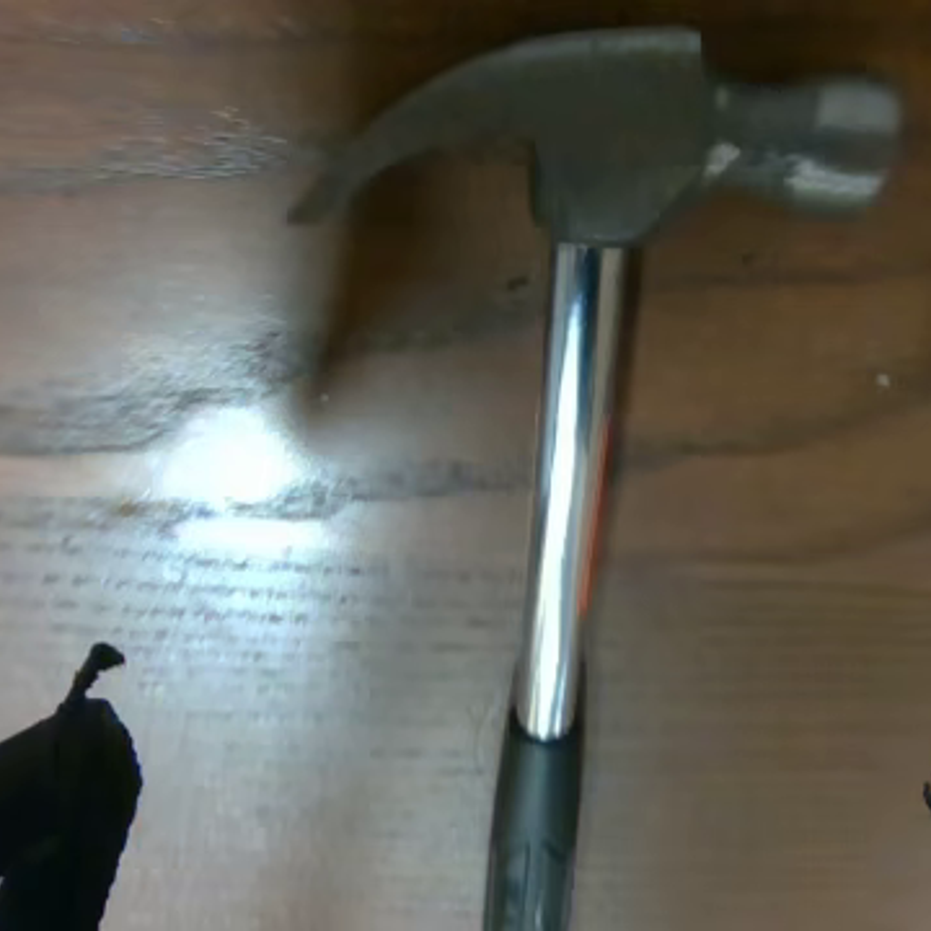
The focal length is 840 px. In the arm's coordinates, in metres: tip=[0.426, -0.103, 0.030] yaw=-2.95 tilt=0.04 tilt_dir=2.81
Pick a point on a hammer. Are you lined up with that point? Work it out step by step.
Hammer: at (642, 130)
Spot straight below the gripper: (518, 572)
Error right in the image ≈ 0.013 m
Error up in the image ≈ 0.066 m
Image right, in the arm's axes = (cos(yaw), sin(yaw)) = (cos(-2.95), sin(-2.95)) = (-0.982, -0.190)
Image up, in the arm's axes = (-sin(yaw), cos(yaw)) = (0.190, -0.982)
Move = error right * image right + error up * image up = 0.013 * (-0.982, -0.190) + 0.066 * (0.190, -0.982) = (0.000, -0.067) m
Goal = tip + move = (0.426, -0.103) + (0.000, -0.067) = (0.426, -0.170) m
Distance to move = sqrt(0.000^2 + (-0.067)^2) = 0.067 m
Lined up (within 0.02 m)? 0.067 >= 0.02, so no
